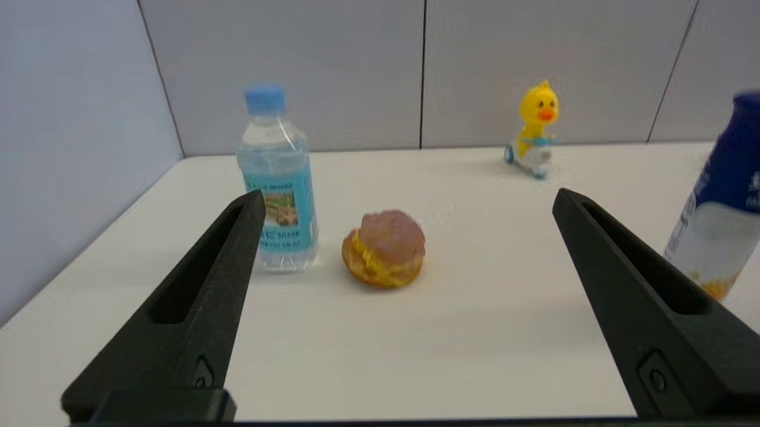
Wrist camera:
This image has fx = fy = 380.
| the light-blue cap width (real) | 30 mm. |
